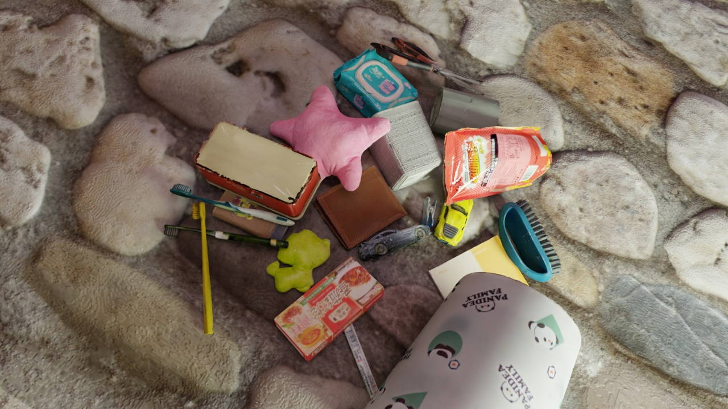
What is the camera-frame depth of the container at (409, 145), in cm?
86.6
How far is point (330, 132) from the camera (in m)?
0.797
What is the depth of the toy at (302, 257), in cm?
78.8
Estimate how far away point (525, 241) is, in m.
0.839
